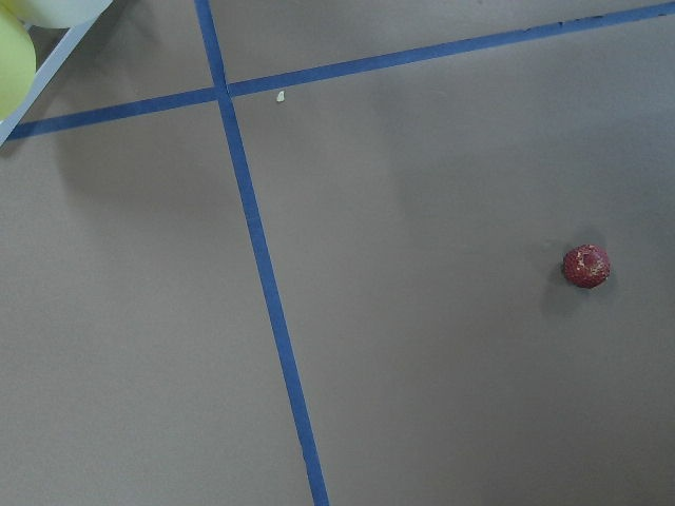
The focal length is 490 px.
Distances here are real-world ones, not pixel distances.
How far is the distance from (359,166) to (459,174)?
74mm

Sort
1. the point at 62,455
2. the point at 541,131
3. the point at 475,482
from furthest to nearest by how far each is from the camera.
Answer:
the point at 541,131, the point at 475,482, the point at 62,455

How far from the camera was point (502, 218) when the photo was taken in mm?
361

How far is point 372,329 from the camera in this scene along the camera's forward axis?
1.126 ft

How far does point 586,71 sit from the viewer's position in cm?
37.9

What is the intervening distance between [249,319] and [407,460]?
0.15 metres

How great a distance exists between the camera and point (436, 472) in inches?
13.38

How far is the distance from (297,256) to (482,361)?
5.94 inches

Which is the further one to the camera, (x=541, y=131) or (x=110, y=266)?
(x=541, y=131)

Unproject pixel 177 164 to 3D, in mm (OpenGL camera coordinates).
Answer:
(-110, 63, -338)

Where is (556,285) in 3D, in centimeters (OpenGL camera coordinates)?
(16.1, -2.2, -36.1)

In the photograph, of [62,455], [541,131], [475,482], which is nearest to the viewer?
[62,455]

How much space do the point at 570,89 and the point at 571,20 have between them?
0.06 meters

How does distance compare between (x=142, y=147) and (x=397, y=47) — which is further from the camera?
(x=397, y=47)

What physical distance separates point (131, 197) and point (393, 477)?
0.26m

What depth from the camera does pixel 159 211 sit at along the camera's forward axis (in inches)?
13.14

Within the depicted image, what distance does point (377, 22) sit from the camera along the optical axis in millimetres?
363

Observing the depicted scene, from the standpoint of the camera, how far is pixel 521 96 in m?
0.37

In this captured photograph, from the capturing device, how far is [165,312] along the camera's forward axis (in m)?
0.33

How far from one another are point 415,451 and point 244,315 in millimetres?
151

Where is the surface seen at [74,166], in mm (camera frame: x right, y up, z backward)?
(-178, 61, -330)

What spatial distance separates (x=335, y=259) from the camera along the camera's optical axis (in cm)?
34.5

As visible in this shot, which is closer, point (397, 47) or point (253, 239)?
point (253, 239)
